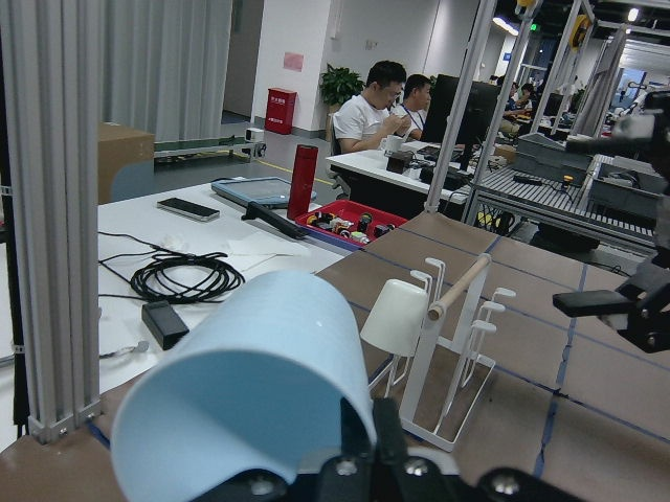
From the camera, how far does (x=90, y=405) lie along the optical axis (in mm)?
522

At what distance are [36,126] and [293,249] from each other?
885mm

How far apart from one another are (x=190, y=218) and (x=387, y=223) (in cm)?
58.5

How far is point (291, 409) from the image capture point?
0.195 meters

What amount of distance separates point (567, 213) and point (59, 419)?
6.034 feet

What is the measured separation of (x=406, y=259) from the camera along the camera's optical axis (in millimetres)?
1141

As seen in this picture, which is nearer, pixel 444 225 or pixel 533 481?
pixel 533 481

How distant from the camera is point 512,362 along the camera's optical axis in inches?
32.00

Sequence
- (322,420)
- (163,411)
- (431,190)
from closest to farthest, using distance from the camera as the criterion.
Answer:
1. (163,411)
2. (322,420)
3. (431,190)

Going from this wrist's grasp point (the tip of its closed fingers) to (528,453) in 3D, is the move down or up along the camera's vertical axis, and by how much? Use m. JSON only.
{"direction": "down", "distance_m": 0.199}

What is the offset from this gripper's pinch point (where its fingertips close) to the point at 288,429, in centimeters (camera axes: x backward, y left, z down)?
(-3.0, 3.2, 1.2)

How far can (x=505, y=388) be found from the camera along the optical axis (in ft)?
2.430

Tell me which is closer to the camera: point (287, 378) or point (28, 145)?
point (287, 378)

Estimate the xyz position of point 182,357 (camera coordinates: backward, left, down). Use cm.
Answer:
(-15.2, 4.8, 3.3)

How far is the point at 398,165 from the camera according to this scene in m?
2.272

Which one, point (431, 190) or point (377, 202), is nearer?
point (431, 190)

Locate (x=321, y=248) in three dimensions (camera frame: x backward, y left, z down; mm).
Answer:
(-1284, 42, -12)

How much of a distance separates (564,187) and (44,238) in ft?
7.562

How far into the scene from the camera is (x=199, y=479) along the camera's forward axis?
0.555ft

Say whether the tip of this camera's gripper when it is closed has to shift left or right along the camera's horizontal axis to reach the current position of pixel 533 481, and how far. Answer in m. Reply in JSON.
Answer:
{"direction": "right", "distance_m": 0.031}

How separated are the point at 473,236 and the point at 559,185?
3.852ft

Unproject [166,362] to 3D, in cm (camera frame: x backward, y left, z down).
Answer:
(-15.7, 5.5, 3.5)

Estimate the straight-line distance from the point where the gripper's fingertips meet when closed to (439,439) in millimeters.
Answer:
493

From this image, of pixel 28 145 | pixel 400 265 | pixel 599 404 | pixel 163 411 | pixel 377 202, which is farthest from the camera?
pixel 377 202

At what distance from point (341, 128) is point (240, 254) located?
5.561 feet

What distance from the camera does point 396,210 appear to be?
7.162ft

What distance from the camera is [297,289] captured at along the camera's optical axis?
7.42 inches
